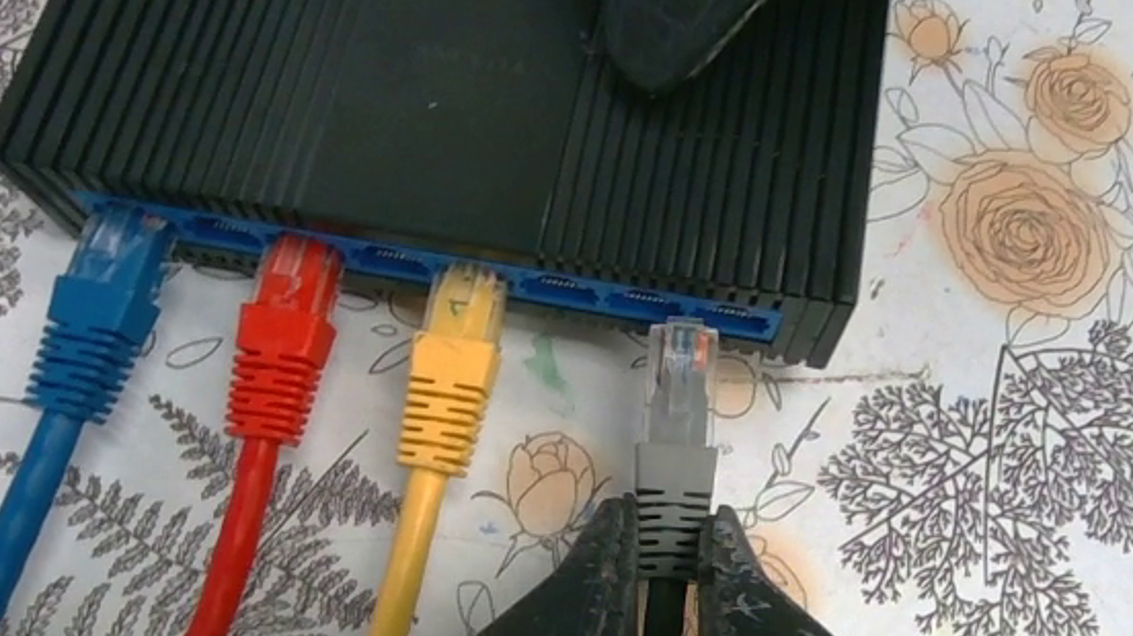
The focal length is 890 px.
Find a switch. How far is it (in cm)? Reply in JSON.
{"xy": [419, 97], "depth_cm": 14.5}
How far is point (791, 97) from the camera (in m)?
0.150
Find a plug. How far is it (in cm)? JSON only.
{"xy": [680, 405], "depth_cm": 14.3}
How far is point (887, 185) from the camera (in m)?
0.191
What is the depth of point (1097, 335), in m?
0.187
